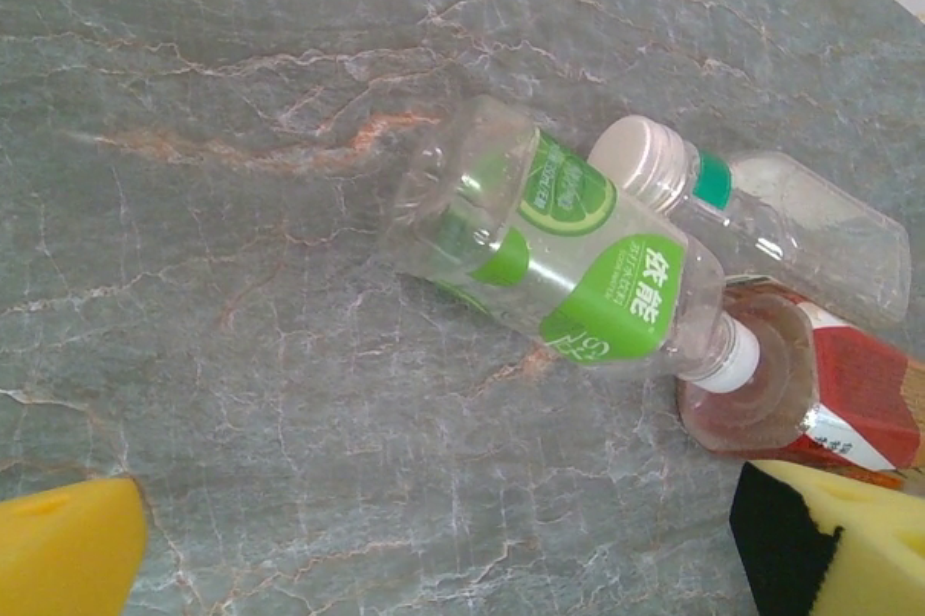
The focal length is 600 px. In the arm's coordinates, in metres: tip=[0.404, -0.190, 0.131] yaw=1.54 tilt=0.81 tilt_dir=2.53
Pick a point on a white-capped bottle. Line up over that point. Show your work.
White-capped bottle: pixel (774, 220)
Where the gripper would land: (260, 442)
Error right in the picture ≈ 0.196 m
Error up in the picture ≈ 0.084 m
Picture right, in the arm's axes = (cos(yaw), sin(yaw)) = (cos(1.54), sin(1.54)) = (0.031, 1.000)
Picture up, in the arm's axes = (-sin(yaw), cos(yaw)) = (-1.000, 0.031)
Move = error right × picture right + error up × picture up = 0.196 × (0.031, 1.000) + 0.084 × (-1.000, 0.031) = (-0.078, 0.199) m
Goal = tip + move = (0.404, -0.190) + (-0.078, 0.199) = (0.326, 0.009) m
Distance to move = √((-0.078)² + 0.199²) = 0.214 m
Lined up before the move (within 0.02 m)? 0.214 ≥ 0.02, so no
